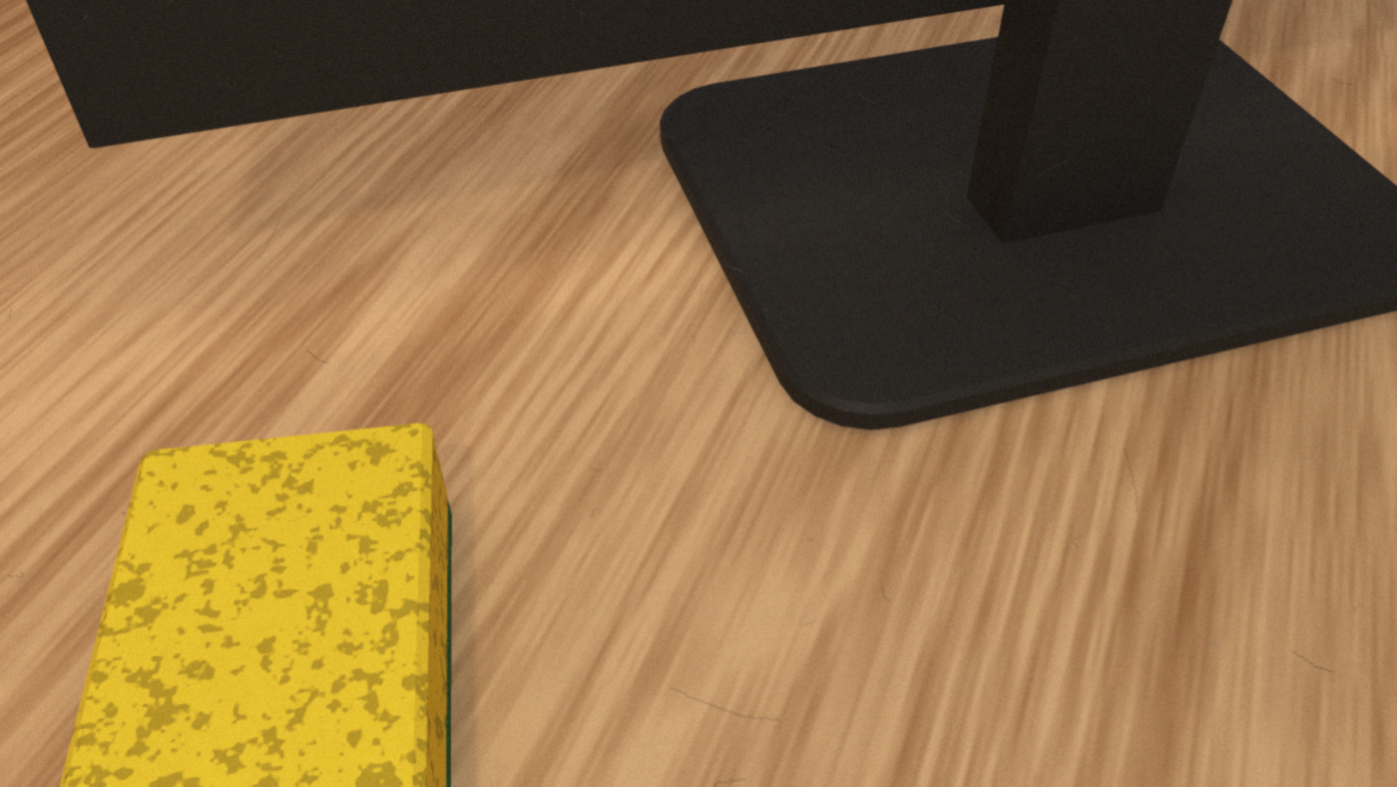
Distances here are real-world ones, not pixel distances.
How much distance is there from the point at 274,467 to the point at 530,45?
122mm

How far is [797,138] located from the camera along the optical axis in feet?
1.32

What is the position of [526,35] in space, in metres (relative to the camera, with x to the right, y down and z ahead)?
(-0.043, -0.090, 0.299)

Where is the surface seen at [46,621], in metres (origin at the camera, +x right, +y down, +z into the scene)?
(-0.153, 0.054, 0.281)

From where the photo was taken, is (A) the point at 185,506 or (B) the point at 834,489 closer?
(A) the point at 185,506

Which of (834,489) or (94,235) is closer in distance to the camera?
(834,489)

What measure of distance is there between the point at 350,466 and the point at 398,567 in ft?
0.10

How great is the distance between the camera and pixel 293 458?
0.27 m

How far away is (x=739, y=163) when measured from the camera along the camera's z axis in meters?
0.39

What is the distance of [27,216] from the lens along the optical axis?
390 mm

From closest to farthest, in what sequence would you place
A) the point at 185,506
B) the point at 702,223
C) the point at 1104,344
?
the point at 185,506 < the point at 1104,344 < the point at 702,223

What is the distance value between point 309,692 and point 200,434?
12.0 centimetres

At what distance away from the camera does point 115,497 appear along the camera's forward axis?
307 mm

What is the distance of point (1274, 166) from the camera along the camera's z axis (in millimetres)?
393

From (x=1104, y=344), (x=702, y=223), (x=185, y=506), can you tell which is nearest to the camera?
(x=185, y=506)

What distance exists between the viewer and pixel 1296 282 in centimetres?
35.2

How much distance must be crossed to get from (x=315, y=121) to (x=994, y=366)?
0.26 metres

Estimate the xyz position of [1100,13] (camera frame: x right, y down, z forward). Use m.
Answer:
(0.106, -0.100, 0.314)

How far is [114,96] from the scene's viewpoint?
27.9 cm

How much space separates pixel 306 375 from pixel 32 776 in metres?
0.12

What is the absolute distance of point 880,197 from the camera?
0.38 m

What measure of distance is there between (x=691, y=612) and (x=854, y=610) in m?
0.04

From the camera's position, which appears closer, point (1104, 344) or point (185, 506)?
point (185, 506)
